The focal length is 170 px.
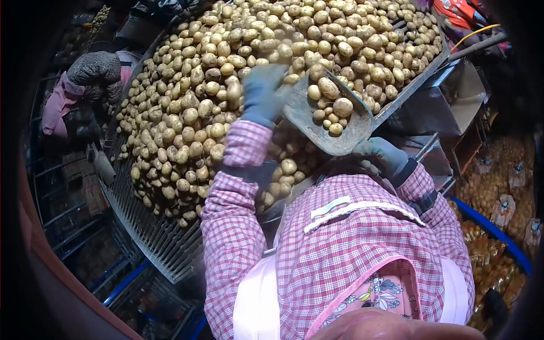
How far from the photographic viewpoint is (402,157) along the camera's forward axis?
329 millimetres

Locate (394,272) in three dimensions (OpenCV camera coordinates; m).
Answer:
(0.133, 0.108, 0.152)

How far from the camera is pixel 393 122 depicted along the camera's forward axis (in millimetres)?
1071

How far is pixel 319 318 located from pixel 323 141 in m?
0.41

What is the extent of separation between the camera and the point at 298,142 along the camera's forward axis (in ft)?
1.72

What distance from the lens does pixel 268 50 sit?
433mm

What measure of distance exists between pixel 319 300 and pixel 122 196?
4.242ft

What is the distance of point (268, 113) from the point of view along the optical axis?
0.33 m

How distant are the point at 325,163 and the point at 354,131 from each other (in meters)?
0.14

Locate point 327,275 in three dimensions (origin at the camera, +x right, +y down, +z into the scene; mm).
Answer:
(49, 101, 161)

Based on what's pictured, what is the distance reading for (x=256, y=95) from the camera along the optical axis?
0.33 meters

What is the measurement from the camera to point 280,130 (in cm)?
53.6

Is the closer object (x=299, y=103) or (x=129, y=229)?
(x=299, y=103)

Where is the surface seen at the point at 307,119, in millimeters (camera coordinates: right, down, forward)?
(72, -169, 459)

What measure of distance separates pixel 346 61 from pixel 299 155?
366mm

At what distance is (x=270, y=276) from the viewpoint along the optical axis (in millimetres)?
208

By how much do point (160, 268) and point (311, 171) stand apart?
1224 mm

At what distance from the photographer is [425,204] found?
295mm

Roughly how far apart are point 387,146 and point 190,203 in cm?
70.8
